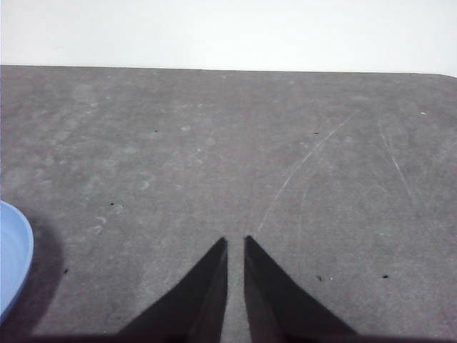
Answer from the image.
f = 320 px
How far is the blue plate near x=12, y=257 from the end effector fingertips? (in centimeters) Return JSON.

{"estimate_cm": 21.8}

